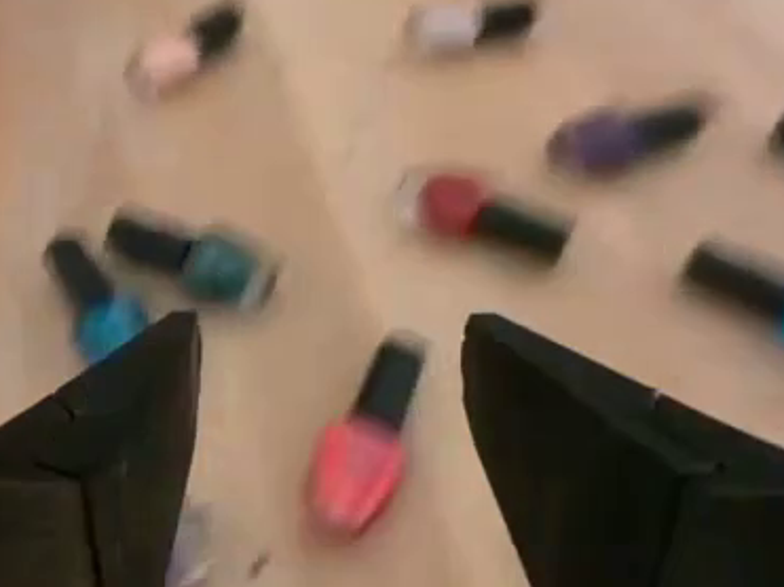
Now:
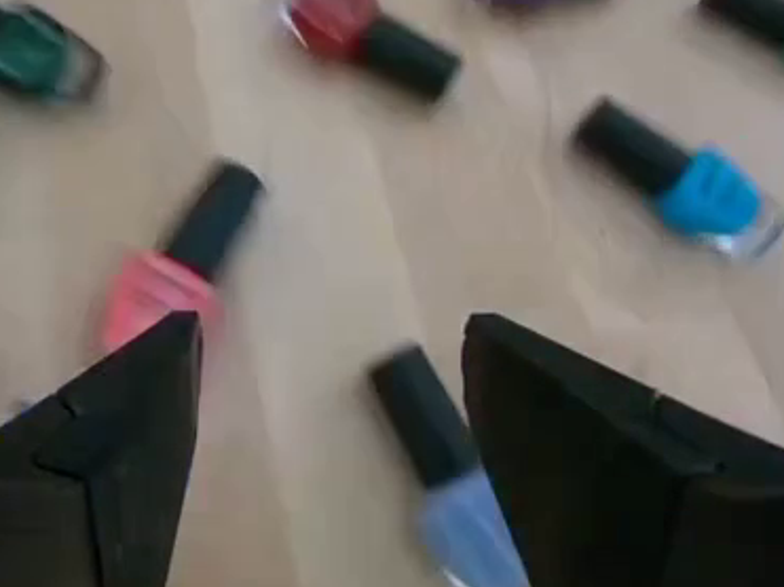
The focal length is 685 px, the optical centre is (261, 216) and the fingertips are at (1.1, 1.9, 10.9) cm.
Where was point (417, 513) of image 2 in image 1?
out of view
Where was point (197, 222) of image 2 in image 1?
[380, 394]
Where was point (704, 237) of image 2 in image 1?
out of view
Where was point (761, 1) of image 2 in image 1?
out of view
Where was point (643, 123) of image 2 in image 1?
[749, 255]
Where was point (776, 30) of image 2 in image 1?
out of view
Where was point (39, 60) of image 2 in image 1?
[232, 275]
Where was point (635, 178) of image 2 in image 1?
[752, 307]
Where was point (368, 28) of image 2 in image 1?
[486, 208]
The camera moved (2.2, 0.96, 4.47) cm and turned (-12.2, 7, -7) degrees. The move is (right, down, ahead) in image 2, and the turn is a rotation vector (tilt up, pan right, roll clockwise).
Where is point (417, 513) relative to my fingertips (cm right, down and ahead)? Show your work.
Match in image 1: out of view, so can't triangulate
Depth by eye ≈ 15.9 cm
Right of the camera = (x - centre x) × depth / focal length = (417 - 261) × 15.9 / 685 = 3.6 cm
Down from the camera = (y - centre y) × depth / focal length = (513 - 216) × 15.9 / 685 = 6.9 cm
From the fingertips = (right, down, depth) - fingertips = (3.6, 6.9, 15.9) - (1.1, 1.9, 10.9) = (2.5, 5.0, 5.0) cm
Would the fingertips close on that exact spot? no
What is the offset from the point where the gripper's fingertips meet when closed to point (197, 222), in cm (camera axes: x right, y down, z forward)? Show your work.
Match in image 1: (380, 394)
Lens distortion: small
Without the rotation = (380, 394) rotated by (12.2, -7, 7) degrees = (280, 251)
Shift in x = 280 - 197 = 83 px
Pixels from centre = 280 - 261 = 19 px
Depth = (focal length × move right - pixels from centre × move ahead) / shift = (685 × 2.2 - 19 × 4.47) / 83 = (1507 - 84.93) / 83 = 1422.07 / 83 = 17.1 cm
Right of the camera = (x - centre x) × depth / focal length = (197 - 261) × 17.1 / 685 = -1.6 cm
Down from the camera = (y - centre y) × depth / focal length = (222 - 216) × 17.1 / 685 = 0.1 cm
From the fingertips = (right, down, depth) - fingertips = (-1.6, 0.1, 17.1) - (1.1, 1.9, 10.9) = (-2.7, -1.8, 6.2) cm
Would the fingertips close on that exact spot? no
